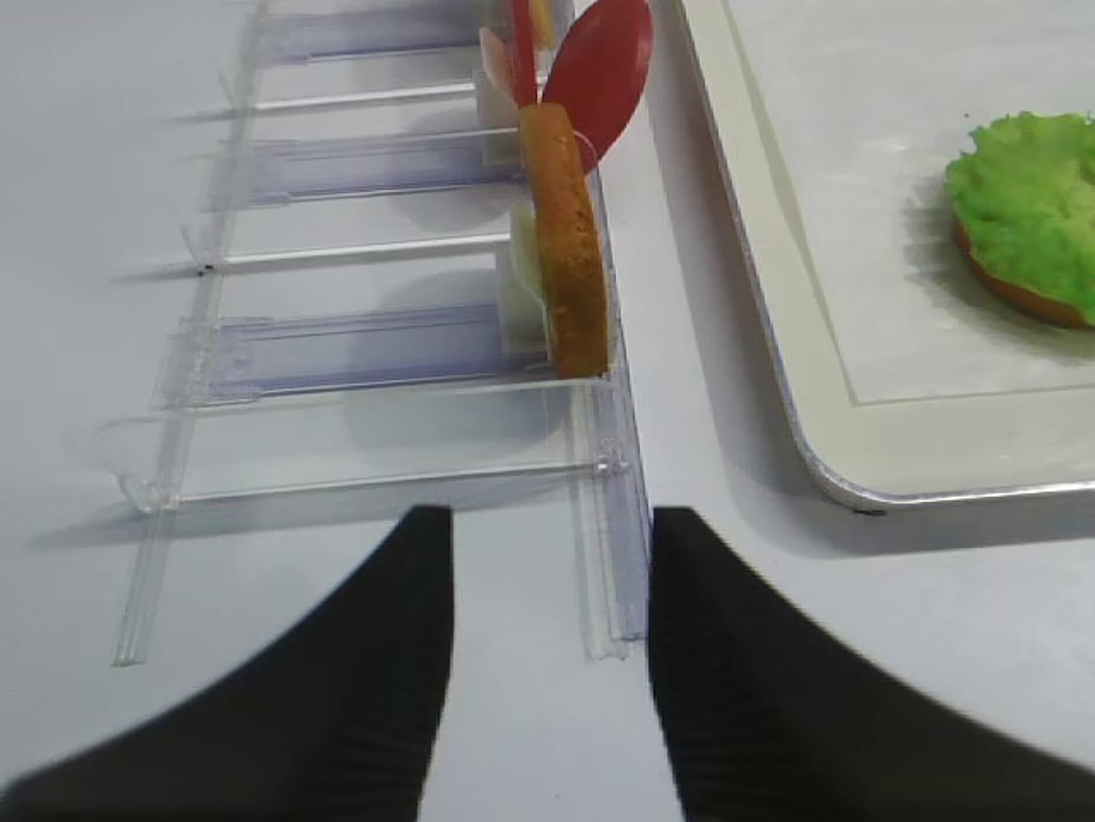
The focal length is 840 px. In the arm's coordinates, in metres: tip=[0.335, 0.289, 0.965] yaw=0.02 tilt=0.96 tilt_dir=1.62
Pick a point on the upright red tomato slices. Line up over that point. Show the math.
Upright red tomato slices: pixel (599, 74)
Spot straight below the gripper: (570, 760)
Gap right in the image ≈ 0.018 m
Gap up in the image ≈ 0.259 m
Image right, in the arm's axes = (cos(yaw), sin(yaw)) = (cos(0.02), sin(0.02)) = (1.000, 0.020)
Image up, in the arm's axes = (-sin(yaw), cos(yaw)) = (-0.020, 1.000)
Move = gap right × image right + gap up × image up = 0.018 × (1.000, 0.020) + 0.259 × (-0.020, 1.000) = (0.013, 0.259) m
Goal = tip + move = (0.335, 0.289) + (0.013, 0.259) = (0.348, 0.548) m
Length of the move = √(0.013² + 0.259²) = 0.259 m
Lined up before the move (within 0.02 m)? 0.259 ≥ 0.02, so no
